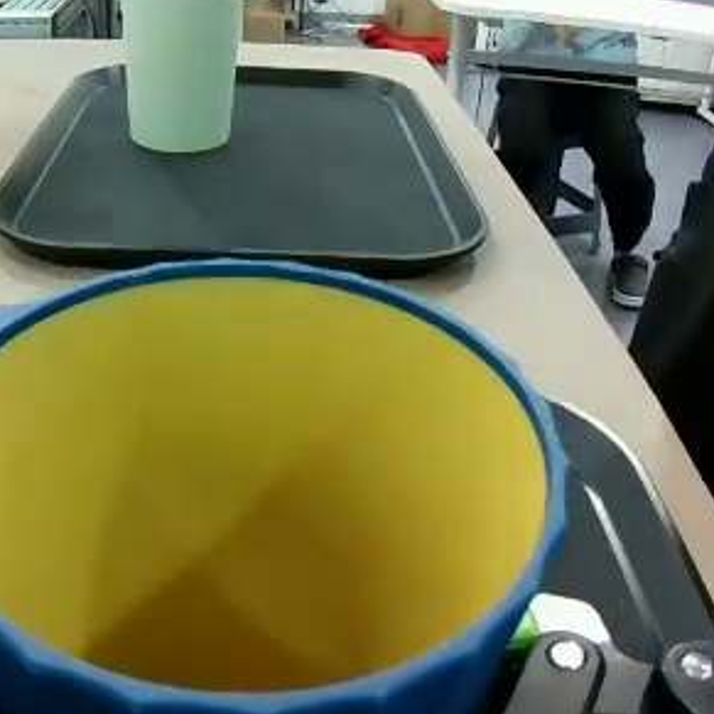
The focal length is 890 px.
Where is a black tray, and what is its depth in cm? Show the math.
Location: (337, 172)
Edges: (17, 161), (463, 176)
Size in pixels = √((463 − 17)² + (176 − 161)²) = 446 px
True size ≈ 26.9 cm
Distance from the camera = focal length × true size ÷ size in pixels = 890 × 26.9 ÷ 446 = 53.7 cm
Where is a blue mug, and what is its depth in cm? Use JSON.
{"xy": [239, 504], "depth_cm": 14.4}
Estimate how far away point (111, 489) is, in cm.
13.6
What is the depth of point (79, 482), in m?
0.131
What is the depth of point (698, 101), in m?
3.684
